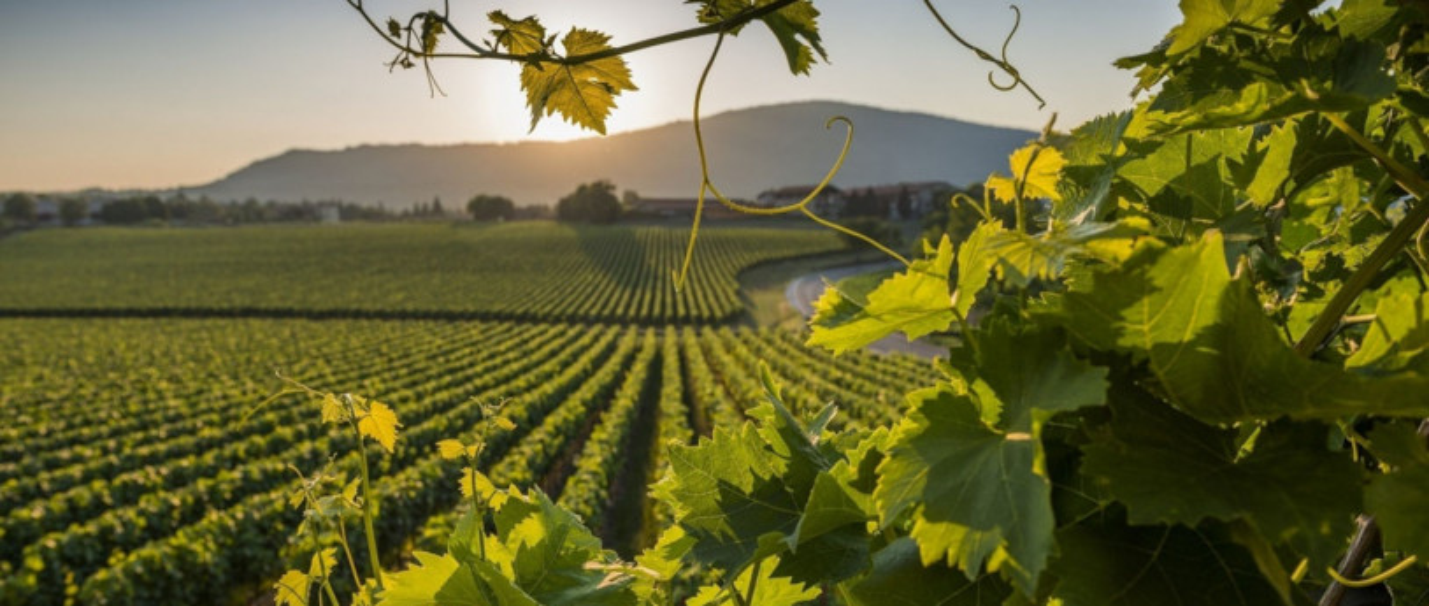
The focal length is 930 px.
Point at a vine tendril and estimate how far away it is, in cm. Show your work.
Pixel: (757, 209)
Edges: (696, 148), (906, 259)
Size in pixels = sqrt((906 - 696)**2 + (259 - 148)**2) = 238 px
Actual size ~ 14.2 cm
Depth = focal length * actual size / size in pixels = 930 * 14.2 / 238 = 55.5 cm
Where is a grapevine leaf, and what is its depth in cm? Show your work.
Pixel: (1224, 476)
Edges: (1084, 448), (1354, 508)
Size in pixels = sqrt((1354 - 1084)**2 + (508 - 448)**2) = 277 px
Actual size ~ 15.7 cm
Depth = focal length * actual size / size in pixels = 930 * 15.7 / 277 = 52.7 cm
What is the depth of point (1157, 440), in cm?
53.2
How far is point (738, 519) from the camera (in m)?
0.55
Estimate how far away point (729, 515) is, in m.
0.55
